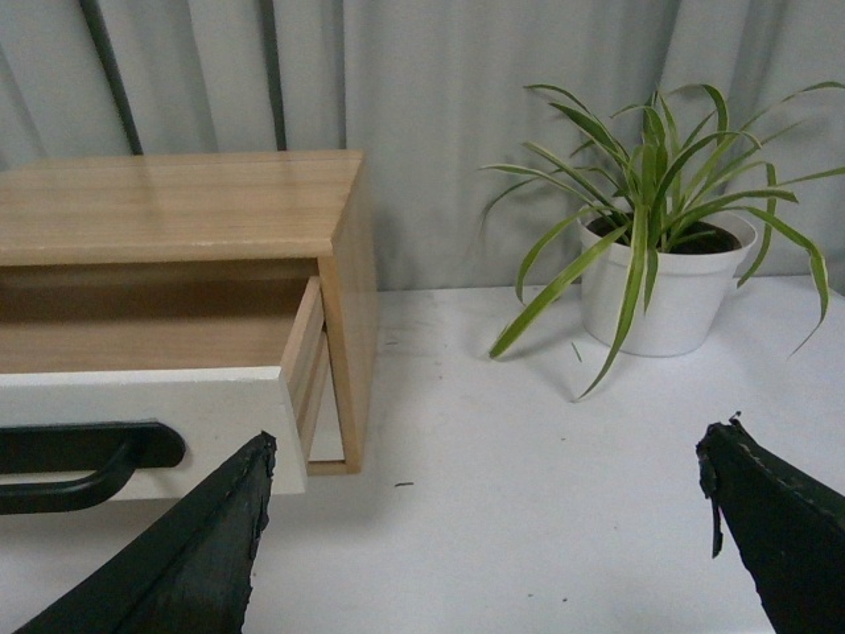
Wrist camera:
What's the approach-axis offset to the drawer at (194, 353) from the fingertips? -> Approx. 23.4 centimeters.
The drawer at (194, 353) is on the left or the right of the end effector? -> Left, no doubt.
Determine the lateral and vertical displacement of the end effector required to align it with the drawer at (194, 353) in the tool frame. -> The gripper should go 17.0 centimeters left and 13.5 centimeters down.
